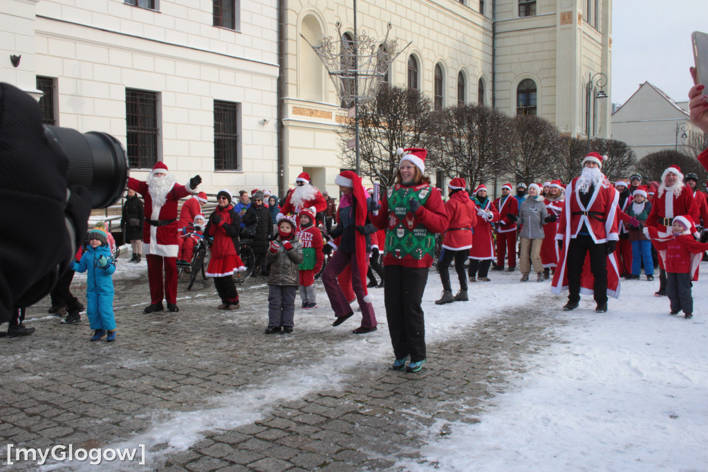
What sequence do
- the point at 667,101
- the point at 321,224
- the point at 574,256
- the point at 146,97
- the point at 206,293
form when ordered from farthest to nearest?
the point at 667,101, the point at 146,97, the point at 321,224, the point at 206,293, the point at 574,256

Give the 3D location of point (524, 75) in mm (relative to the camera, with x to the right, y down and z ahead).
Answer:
(9821, -9263, 35250)

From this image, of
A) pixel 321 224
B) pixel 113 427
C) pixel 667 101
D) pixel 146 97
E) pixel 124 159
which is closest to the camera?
pixel 124 159

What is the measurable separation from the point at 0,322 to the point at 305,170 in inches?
787

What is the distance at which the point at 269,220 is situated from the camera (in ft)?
40.1

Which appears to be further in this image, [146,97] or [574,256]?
[146,97]

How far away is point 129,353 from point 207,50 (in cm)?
1281

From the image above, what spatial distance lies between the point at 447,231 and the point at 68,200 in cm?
847

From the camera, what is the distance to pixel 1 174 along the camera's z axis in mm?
1252

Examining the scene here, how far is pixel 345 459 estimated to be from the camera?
357cm

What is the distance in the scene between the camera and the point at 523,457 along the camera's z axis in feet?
11.5

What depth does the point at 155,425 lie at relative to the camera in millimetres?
4078

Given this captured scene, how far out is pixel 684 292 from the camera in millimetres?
7664

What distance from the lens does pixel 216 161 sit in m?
17.9

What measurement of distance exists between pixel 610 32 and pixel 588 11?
13.1ft

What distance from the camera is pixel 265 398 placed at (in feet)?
15.2

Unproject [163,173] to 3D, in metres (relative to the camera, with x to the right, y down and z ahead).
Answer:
(-2.63, -0.86, 8.45)

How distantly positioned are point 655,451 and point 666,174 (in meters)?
5.95

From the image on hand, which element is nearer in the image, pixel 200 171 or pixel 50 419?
pixel 50 419

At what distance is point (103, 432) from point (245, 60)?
1580 centimetres

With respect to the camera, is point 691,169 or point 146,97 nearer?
point 146,97

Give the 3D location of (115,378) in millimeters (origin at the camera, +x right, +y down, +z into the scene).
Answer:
(-2036, 1211, 5215)

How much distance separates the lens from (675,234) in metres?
7.80
